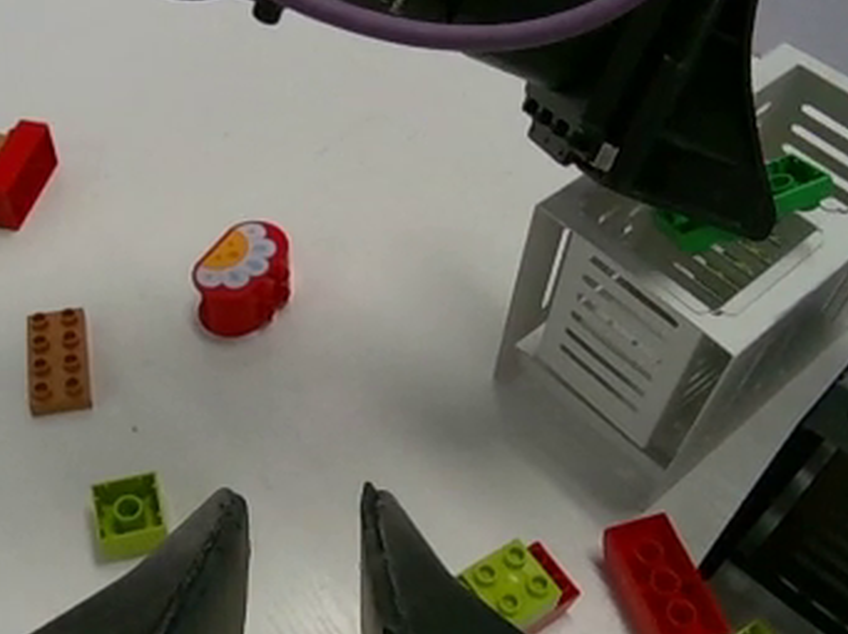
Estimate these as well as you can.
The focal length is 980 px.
Operator: Would you need to add to the white box at [660, 341]'s x-coordinate to reach the centre's x?
Robot: no
Operator: For the green brick at [130, 513] to be kept by the crop, which half of the frame should be trimmed off, left or right?
Robot: right
Operator: Say someone nudges the green brick at [130, 513] straight away from the middle of the picture. Would it slide right or left?
Robot: left
Operator: Would rotating the camera to the right push the white box at [660, 341] further from the centre of view?
Robot: no
